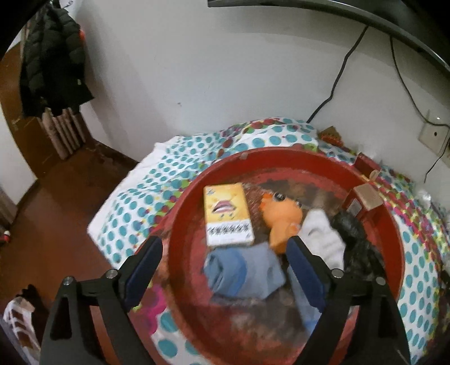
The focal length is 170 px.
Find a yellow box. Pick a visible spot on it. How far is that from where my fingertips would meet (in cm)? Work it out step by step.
Where the fingertips would meet: pixel (224, 236), depth ≈ 13.1 cm
Yellow box: pixel (228, 215), depth ≈ 20.2 cm
Ahead = object depth - fingertip depth = 20.2 - 13.1 = 7.1 cm
Right of the fingertips ≈ 0.5 cm
Down from the fingertips ≈ -0.6 cm
Total distance = √(ahead² + right² + down²) = √(7.1² + 0.5² + (-0.6)²) = 7.1 cm
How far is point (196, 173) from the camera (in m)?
0.42
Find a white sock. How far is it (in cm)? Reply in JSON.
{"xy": [321, 239], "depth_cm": 13.0}
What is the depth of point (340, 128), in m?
0.33
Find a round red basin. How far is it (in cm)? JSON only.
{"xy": [186, 208], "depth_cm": 21.6}
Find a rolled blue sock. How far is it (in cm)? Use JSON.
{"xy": [242, 269], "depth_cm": 14.3}
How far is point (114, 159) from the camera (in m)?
1.39
